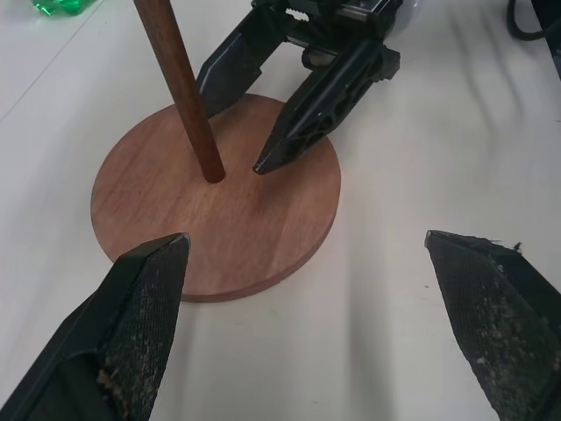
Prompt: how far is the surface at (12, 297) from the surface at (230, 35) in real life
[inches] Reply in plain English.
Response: That's roughly 7.0 inches.

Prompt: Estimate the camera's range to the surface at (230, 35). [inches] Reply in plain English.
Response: Estimated at 7.2 inches.

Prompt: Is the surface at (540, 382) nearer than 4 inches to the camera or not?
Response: yep

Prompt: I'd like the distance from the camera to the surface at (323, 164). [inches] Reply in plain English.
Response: Looks like 7.8 inches.

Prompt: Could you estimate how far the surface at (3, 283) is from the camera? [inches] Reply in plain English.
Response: Looks like 7.2 inches.

